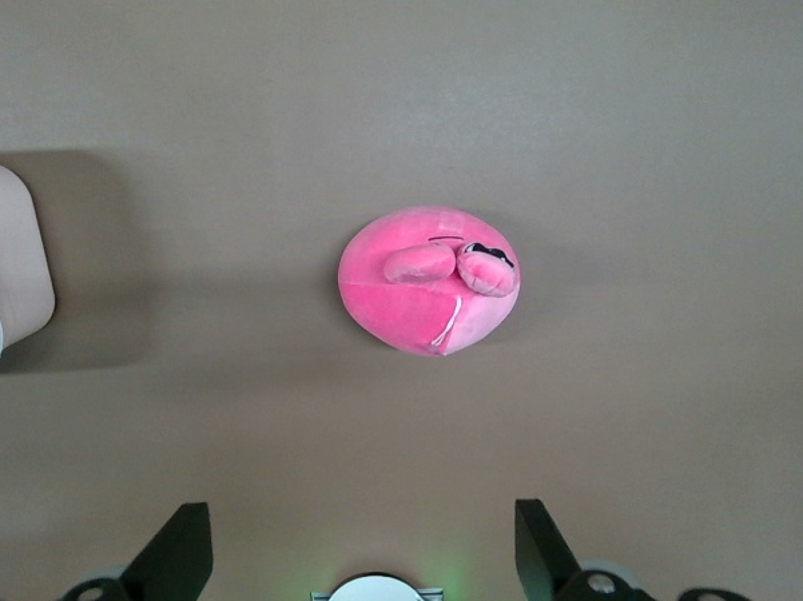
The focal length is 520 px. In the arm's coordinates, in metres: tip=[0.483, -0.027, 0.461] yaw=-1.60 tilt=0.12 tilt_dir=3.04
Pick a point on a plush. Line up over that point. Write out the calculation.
Plush: at (428, 274)
Going straight down, the gripper lands at: (385, 301)
Offset right in the image ≈ 0.037 m
Offset up in the image ≈ 0.034 m
Image right, in the arm's axes = (cos(yaw), sin(yaw)) = (cos(-1.60), sin(-1.60)) = (-0.029, -1.000)
Image up, in the arm's axes = (-sin(yaw), cos(yaw)) = (1.000, -0.029)
Move = offset right × image right + offset up × image up = 0.037 × (-0.029, -1.000) + 0.034 × (1.000, -0.029) = (0.033, -0.038) m
New position = tip + move = (0.483, -0.027) + (0.033, -0.038) = (0.516, -0.065) m
Length of the move = √(0.033² + (-0.038)²) = 0.050 m
Lined up before the move (within 0.02 m)? 0.050 ≥ 0.02, so no
